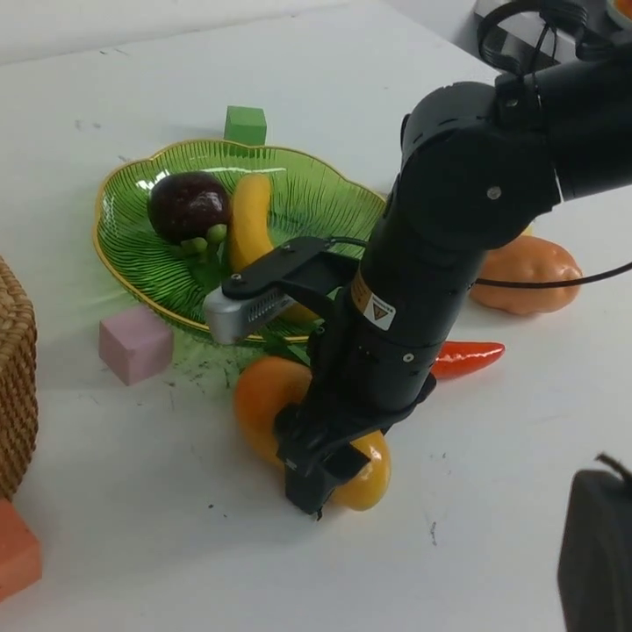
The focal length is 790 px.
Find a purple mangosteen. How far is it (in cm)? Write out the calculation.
Position in the image: (186, 207)
Edges: (149, 213), (230, 205)
Apparent size = √((230 - 149)² + (213 - 205)²) = 81 px
Real size ≈ 6.1 cm
Depth = focal length × real size / apparent size = 790 × 6.1 / 81 = 59.5 cm
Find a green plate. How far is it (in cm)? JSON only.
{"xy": [309, 189], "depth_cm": 67.9}
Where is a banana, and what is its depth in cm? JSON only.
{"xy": [249, 219], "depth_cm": 60.4}
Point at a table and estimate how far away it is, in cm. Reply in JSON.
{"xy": [146, 469], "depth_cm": 48.3}
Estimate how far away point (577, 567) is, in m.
0.109
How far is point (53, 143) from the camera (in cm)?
70.6
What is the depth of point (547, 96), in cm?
32.0
